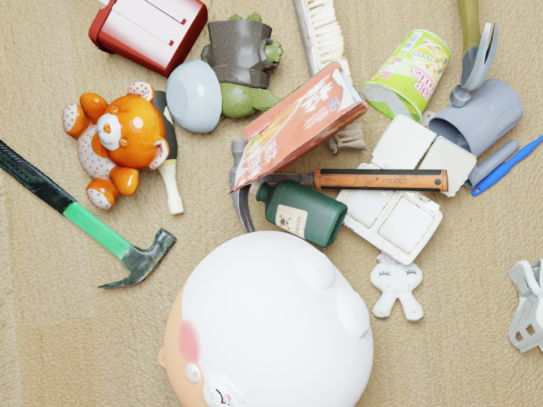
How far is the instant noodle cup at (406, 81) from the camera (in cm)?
74.5
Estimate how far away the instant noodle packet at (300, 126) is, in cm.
60.9
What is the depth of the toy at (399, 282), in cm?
77.0
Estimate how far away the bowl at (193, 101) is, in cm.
74.8
